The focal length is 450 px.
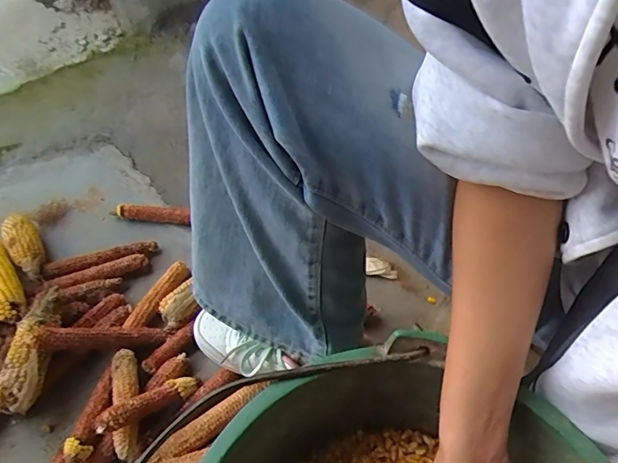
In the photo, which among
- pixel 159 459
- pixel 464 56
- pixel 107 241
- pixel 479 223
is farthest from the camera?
pixel 107 241

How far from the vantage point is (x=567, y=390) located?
0.306 meters

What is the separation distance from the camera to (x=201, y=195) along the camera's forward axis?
0.418 meters

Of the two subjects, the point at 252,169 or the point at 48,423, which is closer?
the point at 252,169

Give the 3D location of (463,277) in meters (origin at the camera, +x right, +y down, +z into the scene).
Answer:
(0.109, 0.033, 0.315)

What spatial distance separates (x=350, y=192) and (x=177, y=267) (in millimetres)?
452

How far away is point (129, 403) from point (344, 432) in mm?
252

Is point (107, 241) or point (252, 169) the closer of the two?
point (252, 169)

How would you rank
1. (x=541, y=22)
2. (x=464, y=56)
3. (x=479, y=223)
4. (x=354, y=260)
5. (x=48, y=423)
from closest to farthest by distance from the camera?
(x=541, y=22), (x=464, y=56), (x=479, y=223), (x=354, y=260), (x=48, y=423)

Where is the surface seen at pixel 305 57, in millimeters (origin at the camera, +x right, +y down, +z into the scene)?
(-2, -110, 282)

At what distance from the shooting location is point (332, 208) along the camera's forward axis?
33.2 cm

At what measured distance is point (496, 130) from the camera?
246 mm

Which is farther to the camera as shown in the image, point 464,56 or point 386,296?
point 386,296

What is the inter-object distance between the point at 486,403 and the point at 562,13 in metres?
0.254

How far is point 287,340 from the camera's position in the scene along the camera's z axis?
0.474m

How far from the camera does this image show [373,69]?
0.299 metres

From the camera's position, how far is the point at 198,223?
1.448 feet

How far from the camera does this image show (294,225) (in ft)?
1.190

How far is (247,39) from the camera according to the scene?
27.2 centimetres

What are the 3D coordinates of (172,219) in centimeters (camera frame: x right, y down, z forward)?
(-23.7, -2.1, 78.2)

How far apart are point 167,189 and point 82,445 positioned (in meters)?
0.471

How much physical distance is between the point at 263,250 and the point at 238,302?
0.330 feet

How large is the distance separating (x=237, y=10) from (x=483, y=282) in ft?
0.781
